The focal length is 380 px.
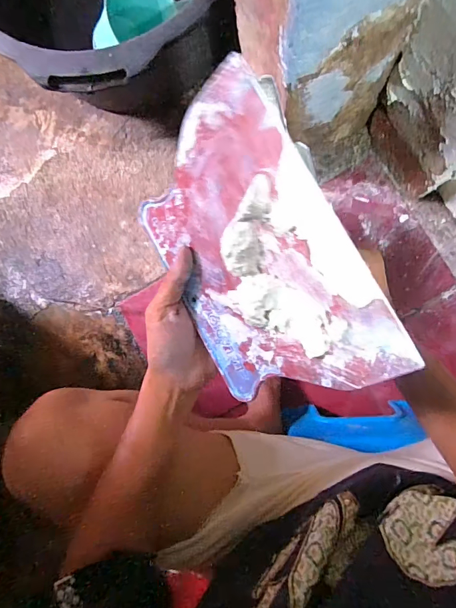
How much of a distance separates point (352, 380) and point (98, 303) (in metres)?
0.636

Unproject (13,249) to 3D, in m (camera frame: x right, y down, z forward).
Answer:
(-0.462, -0.117, 0.815)

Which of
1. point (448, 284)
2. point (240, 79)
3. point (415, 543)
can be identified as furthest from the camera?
point (448, 284)

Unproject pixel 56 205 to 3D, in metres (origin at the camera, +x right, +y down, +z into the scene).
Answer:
(-0.369, -0.211, 0.813)

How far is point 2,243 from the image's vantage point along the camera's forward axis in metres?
0.822

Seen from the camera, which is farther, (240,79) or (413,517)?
(413,517)

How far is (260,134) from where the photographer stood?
230mm

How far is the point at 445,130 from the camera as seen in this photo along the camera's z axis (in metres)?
0.526

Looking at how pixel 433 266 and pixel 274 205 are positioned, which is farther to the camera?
pixel 433 266

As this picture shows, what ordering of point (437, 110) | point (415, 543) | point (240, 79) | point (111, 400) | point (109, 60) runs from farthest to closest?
point (109, 60) > point (437, 110) > point (111, 400) > point (415, 543) > point (240, 79)

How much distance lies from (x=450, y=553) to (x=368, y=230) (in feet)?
1.884

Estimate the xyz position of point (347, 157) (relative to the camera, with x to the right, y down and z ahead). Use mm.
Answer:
(231, -283, 734)

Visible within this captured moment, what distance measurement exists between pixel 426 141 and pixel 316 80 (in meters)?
0.221

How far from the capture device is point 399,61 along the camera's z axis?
1.748 feet

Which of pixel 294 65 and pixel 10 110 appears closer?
pixel 294 65

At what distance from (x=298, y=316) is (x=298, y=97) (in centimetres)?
37.8

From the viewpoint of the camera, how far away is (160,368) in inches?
12.13

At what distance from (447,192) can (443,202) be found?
0.107 ft

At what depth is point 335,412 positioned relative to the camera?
713 millimetres

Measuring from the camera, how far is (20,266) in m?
0.807

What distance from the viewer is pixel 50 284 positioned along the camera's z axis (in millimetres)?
791

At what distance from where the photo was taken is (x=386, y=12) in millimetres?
414

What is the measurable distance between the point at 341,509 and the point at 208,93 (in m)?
0.328
